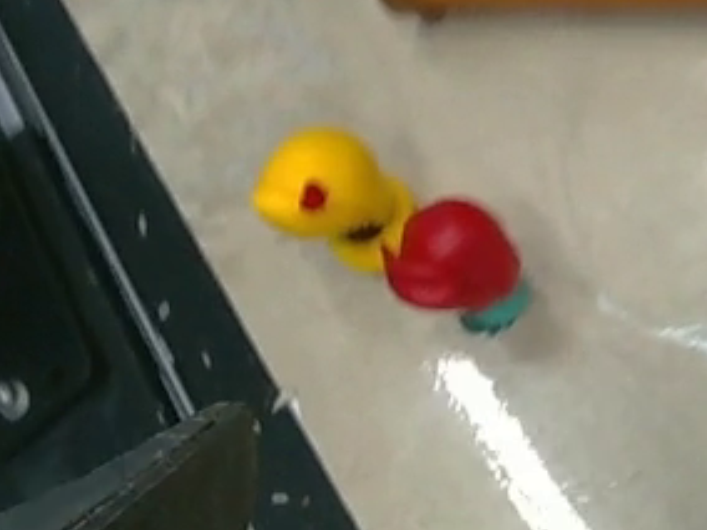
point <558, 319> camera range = 29.5 centimeters
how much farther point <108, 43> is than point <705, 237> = 15.6 centimeters
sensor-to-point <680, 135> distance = 29.2 centimeters
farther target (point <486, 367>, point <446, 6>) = point <446, 6>
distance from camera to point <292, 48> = 38.3 centimeters
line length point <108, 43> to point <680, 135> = 25.2 centimeters
